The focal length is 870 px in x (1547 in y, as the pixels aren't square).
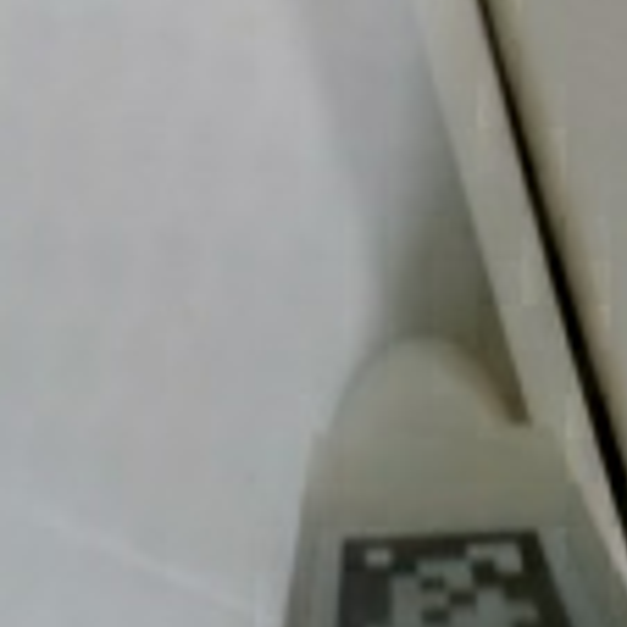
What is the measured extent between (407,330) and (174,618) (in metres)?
0.046

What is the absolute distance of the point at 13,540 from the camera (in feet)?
0.476

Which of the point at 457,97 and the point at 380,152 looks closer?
the point at 457,97

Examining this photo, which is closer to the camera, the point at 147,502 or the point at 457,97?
the point at 457,97

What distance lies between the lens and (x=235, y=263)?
13.8 cm

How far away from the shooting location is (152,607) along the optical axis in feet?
0.475

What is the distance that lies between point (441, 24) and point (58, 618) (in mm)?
83

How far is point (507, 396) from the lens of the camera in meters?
0.135

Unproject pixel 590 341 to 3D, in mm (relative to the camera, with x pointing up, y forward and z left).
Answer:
(-2, 111, -36)

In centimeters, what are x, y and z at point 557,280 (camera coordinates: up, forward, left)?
(0.2, 11.1, -3.2)

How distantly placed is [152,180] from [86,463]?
0.092ft

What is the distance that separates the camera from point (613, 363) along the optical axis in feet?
0.359

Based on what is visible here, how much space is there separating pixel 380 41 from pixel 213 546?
0.052 m

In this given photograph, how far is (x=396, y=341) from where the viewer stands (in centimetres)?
13.7

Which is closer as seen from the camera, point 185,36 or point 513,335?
point 513,335

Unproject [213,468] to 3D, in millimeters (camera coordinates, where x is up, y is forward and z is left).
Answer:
(-14, 142, 16)

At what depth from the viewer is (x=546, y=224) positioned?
4.32 inches

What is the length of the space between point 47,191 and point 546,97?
3.00 inches

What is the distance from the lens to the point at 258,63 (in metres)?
0.134

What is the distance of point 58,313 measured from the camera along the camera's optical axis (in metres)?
0.141
